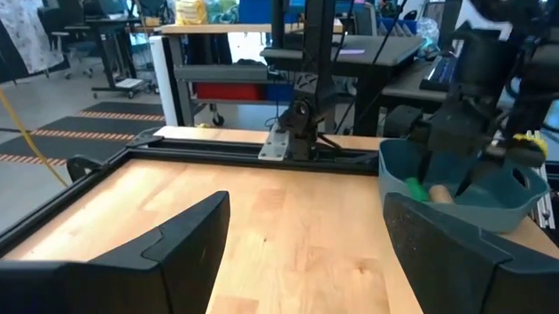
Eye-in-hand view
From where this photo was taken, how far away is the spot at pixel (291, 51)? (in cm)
about 98.7 cm
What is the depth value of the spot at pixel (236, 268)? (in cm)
about 35.4 cm
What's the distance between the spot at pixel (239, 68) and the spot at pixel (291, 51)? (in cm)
about 138.9 cm
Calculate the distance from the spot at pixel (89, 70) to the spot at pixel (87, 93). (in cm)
about 90.4 cm
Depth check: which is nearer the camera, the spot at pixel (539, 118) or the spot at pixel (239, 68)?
the spot at pixel (539, 118)
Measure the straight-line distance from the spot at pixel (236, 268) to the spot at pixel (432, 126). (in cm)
about 29.8 cm
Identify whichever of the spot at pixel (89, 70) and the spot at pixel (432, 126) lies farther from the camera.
the spot at pixel (89, 70)
